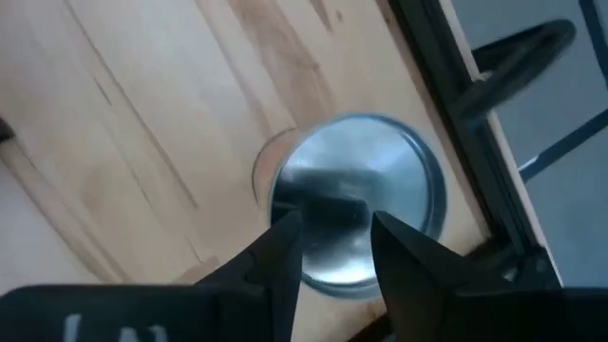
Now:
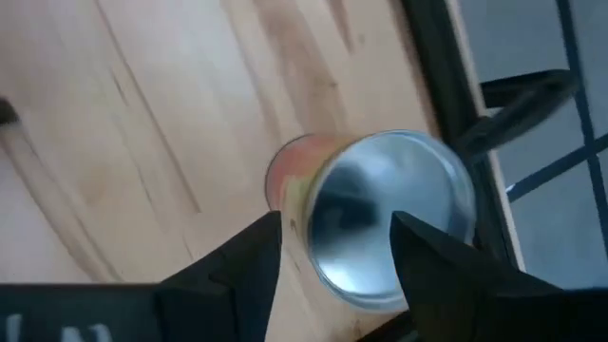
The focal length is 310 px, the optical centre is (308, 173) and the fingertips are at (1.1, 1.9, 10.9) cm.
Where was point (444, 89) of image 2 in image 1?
[432, 57]
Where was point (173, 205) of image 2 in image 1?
[171, 203]
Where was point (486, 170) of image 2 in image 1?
[488, 136]
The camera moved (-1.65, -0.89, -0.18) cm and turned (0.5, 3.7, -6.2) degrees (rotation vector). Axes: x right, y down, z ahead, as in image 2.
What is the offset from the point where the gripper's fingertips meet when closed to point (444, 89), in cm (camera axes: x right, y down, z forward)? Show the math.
Same point in image 1: (432, 57)
Lens distortion: small
Corrected for the turn = (432, 57) rotated by (-0.5, -3.7, 6.2) degrees = (420, 75)
Disparity in x = 420 - 444 = -24 px
Pixels from centre = 420 - 308 = 112 px
Depth = (focal length * move right - pixels from centre * move ahead) / disparity = (310 * (-1.65) - 112 * (-0.18)) / (-24) = (-511.5 - (-20.16)) / (-24) = -491.34 / (-24) = 20.5 cm
Right of the camera = (x - centre x) * depth / focal length = (444 - 308) * 20.5 / 310 = 9.0 cm
Down from the camera = (y - centre y) * depth / focal length = (89 - 173) * 20.5 / 310 = -5.6 cm
From the fingertips = (right, down, depth) - fingertips = (9.0, -5.6, 20.5) - (1.1, 1.9, 10.9) = (7.9, -7.5, 9.6) cm
If I closed now, would that point be between the fingertips? no
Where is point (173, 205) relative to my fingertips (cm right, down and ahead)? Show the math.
Same point in image 1: (171, 203)
Lens distortion: small
Corrected for the turn = (171, 203) rotated by (-0.5, -3.7, 6.2) degrees = (144, 190)
Disparity in x = 144 - 173 = -29 px
Pixels from centre = 144 - 308 = -164 px
Depth = (focal length * move right - pixels from centre * move ahead) / disparity = (310 * (-1.65) - (-164) * (-0.18)) / (-29) = (-511.5 - 29.52) / (-29) = -541.02 / (-29) = 18.7 cm
Right of the camera = (x - centre x) * depth / focal length = (173 - 308) * 18.7 / 310 = -8.1 cm
Down from the camera = (y - centre y) * depth / focal length = (205 - 173) * 18.7 / 310 = 1.9 cm
From the fingertips = (right, down, depth) - fingertips = (-8.1, 1.9, 18.7) - (1.1, 1.9, 10.9) = (-9.2, 0.0, 7.8) cm
If I closed now, would that point be between the fingertips? no
